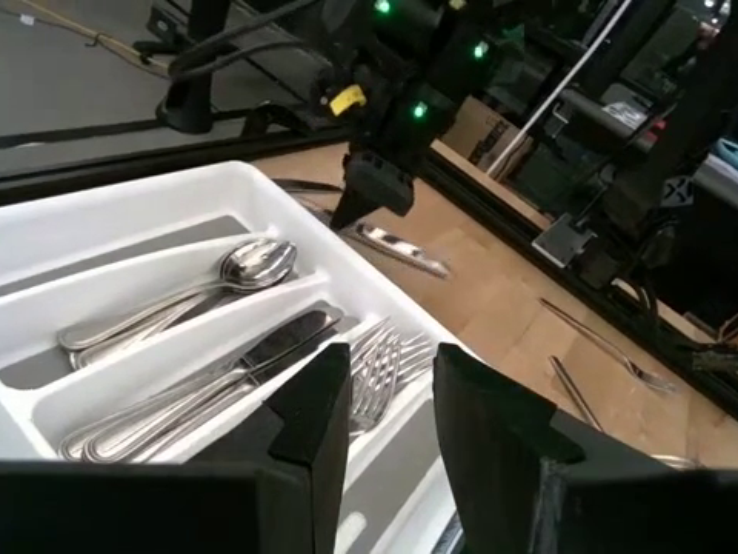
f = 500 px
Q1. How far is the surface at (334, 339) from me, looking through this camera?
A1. It's 38.2cm away.

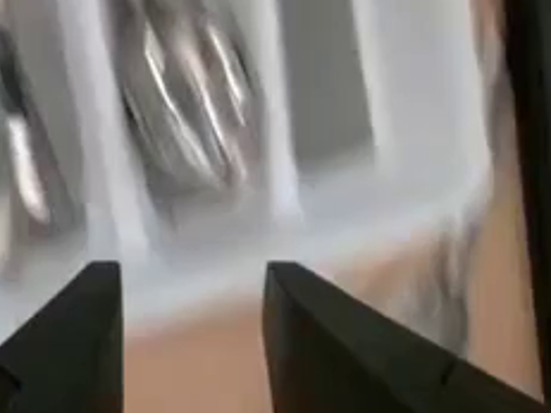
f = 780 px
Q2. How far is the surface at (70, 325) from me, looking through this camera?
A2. It's 8.0cm away.

